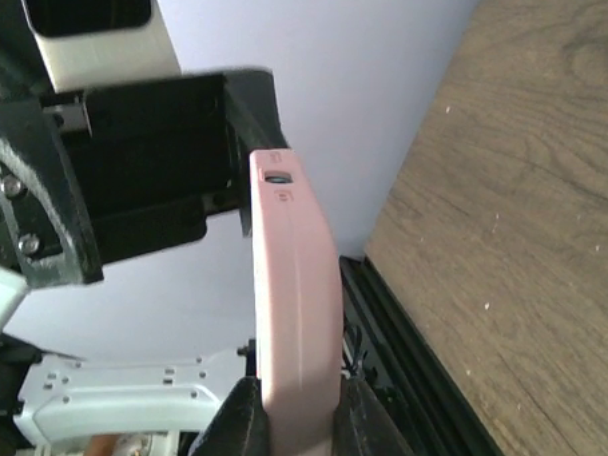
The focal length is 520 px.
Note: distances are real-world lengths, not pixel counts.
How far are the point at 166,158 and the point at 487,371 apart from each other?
31.1 cm

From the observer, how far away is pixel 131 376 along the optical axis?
44.0 centimetres

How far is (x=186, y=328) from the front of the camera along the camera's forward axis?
2.607 feet

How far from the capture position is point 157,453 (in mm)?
1298

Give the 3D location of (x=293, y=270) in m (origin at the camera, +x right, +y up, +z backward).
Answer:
(-0.002, -0.006, -0.076)

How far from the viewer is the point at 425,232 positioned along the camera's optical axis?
1.831ft

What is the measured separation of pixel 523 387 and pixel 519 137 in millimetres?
214

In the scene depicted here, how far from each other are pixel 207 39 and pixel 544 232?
0.460 meters

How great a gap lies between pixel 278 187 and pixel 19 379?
446 mm

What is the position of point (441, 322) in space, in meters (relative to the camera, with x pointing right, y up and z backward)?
(0.125, -0.086, -0.478)

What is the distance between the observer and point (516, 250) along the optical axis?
0.414 meters

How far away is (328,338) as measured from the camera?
0.075 metres

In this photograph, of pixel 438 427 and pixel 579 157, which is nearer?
pixel 579 157

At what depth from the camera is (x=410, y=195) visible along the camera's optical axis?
61.4 cm

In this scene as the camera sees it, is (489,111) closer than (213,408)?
No

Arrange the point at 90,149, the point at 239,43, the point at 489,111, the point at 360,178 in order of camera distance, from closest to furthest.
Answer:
1. the point at 90,149
2. the point at 489,111
3. the point at 239,43
4. the point at 360,178

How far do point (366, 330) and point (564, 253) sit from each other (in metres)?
0.280

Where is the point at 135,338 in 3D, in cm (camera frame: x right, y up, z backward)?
(-25.8, -16.9, -79.2)

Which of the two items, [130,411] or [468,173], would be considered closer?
[130,411]

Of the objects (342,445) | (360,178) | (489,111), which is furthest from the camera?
(360,178)

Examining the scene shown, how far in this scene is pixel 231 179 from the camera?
0.718ft

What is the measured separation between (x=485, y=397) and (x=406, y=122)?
424 mm

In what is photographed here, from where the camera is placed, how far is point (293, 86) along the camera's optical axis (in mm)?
681
